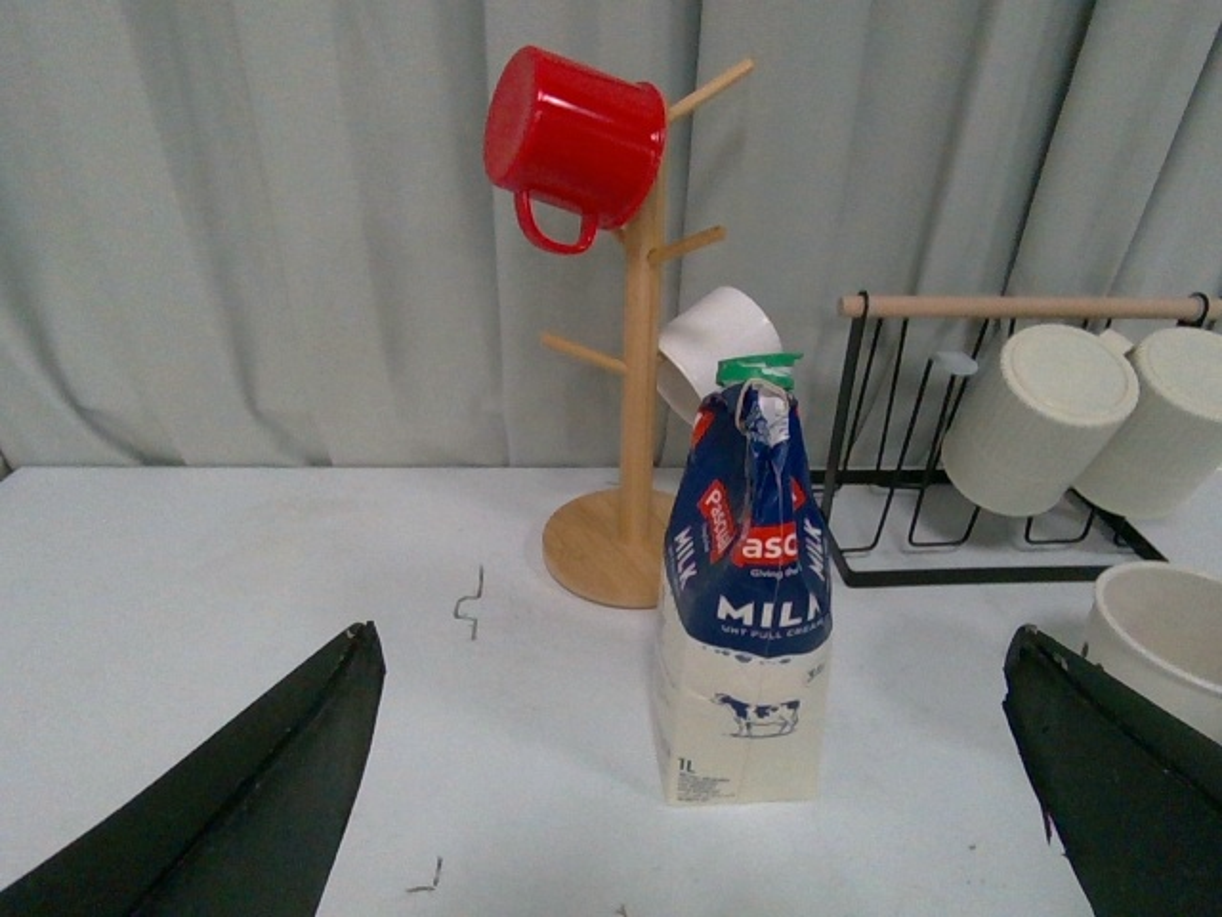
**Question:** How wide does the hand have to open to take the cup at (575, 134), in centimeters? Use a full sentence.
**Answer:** The width of the cup at (575, 134) is 8.9 cm.

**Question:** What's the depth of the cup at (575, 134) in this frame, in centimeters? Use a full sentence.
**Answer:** The depth of the cup at (575, 134) is 35.7 cm.

